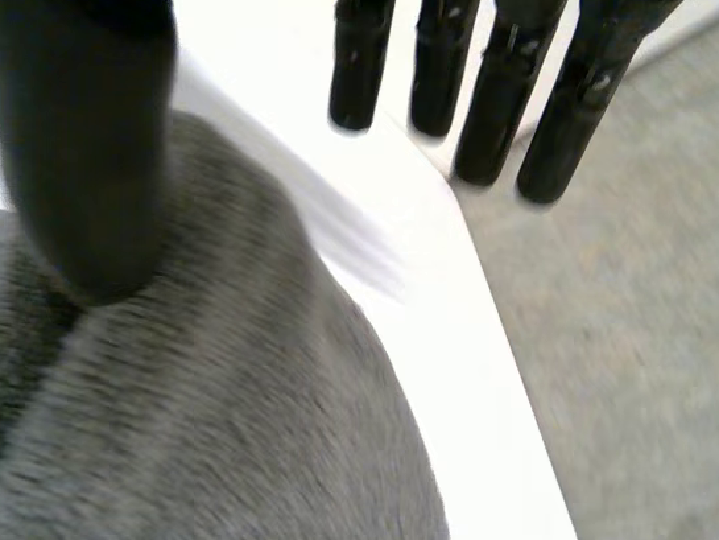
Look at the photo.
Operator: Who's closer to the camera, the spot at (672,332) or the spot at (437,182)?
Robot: That would be the spot at (672,332).
